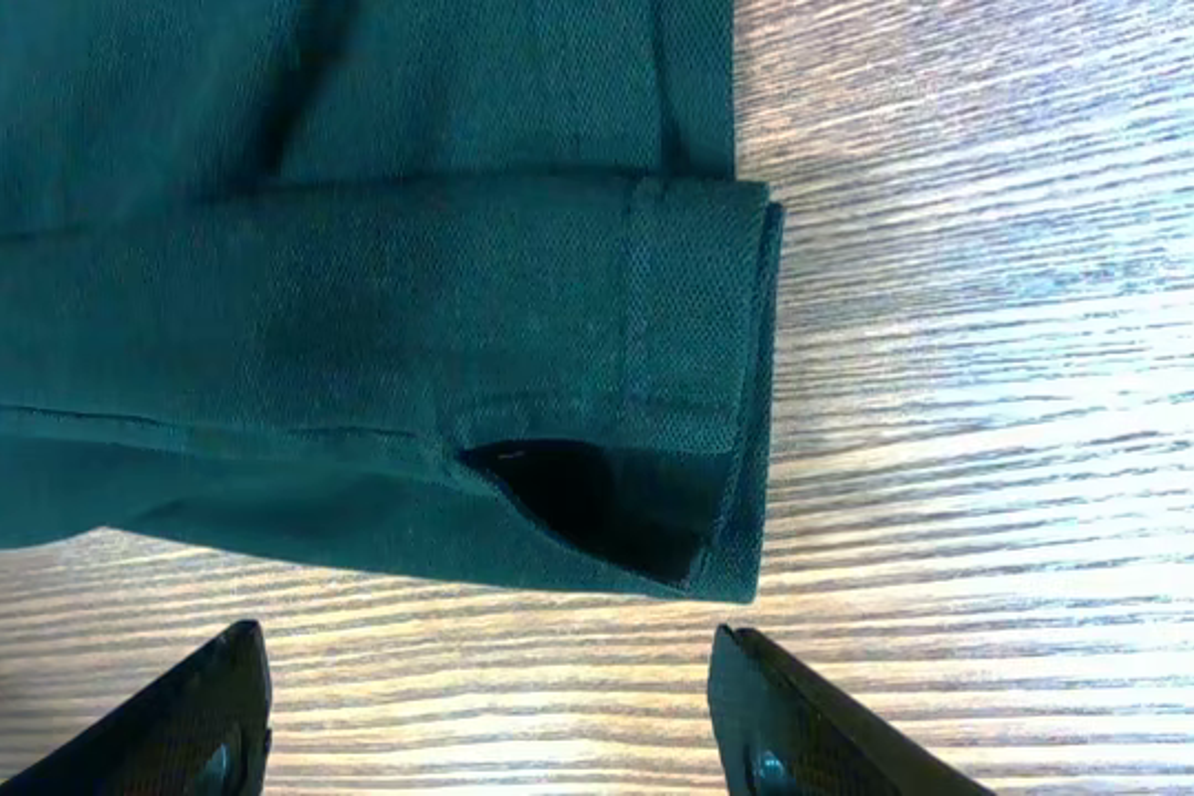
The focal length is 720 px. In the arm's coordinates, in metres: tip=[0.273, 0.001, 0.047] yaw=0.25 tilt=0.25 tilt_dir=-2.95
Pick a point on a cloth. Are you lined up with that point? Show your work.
Cloth: at (288, 275)
Where the gripper would land: (569, 481)
Error right in the image ≈ -0.055 m
Error up in the image ≈ 0.037 m
Image right, in the arm's axes = (cos(yaw), sin(yaw)) = (cos(0.25), sin(0.25)) = (0.969, 0.247)
Image up, in the arm's axes = (-sin(yaw), cos(yaw)) = (-0.247, 0.969)
Move = error right * image right + error up * image up = -0.055 * (0.969, 0.247) + 0.037 * (-0.247, 0.969) = (-0.062, 0.022) m
New position = tip + move = (0.273, 0.001) + (-0.062, 0.022) = (0.211, 0.023) m
Length of the move = sqrt((-0.062)^2 + 0.022^2) = 0.066 m
Lined up (within 0.02 m)? 0.066 >= 0.02, so no
